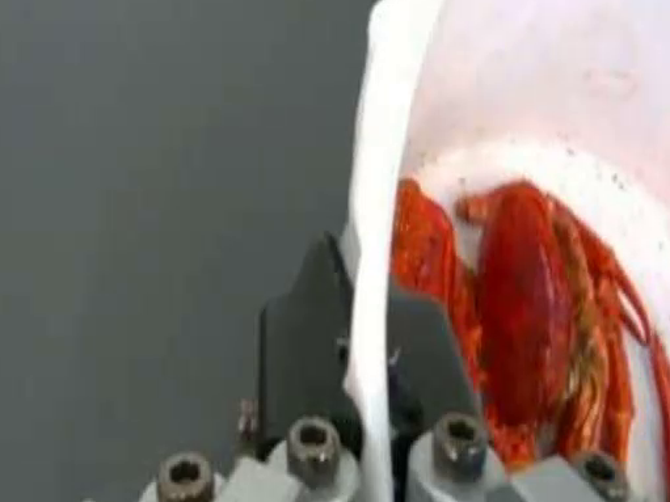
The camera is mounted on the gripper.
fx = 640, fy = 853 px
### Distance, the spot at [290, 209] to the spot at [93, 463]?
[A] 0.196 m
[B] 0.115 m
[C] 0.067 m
B

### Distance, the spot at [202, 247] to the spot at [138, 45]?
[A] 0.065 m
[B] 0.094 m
B

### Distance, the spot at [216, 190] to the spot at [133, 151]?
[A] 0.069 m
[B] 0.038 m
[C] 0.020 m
B

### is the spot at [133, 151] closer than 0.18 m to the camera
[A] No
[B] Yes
A

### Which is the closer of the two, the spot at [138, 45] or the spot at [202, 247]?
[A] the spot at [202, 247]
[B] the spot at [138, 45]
A

